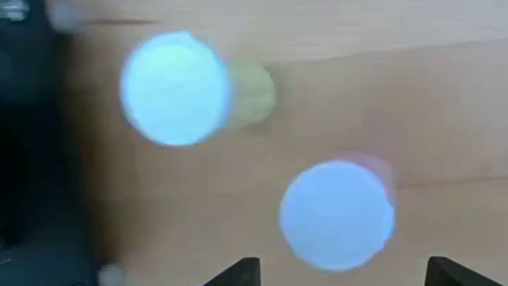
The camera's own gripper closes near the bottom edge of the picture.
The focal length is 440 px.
I need to move sideways to line up with the pink bottle located at (337, 215), and the move is 0.1cm left.
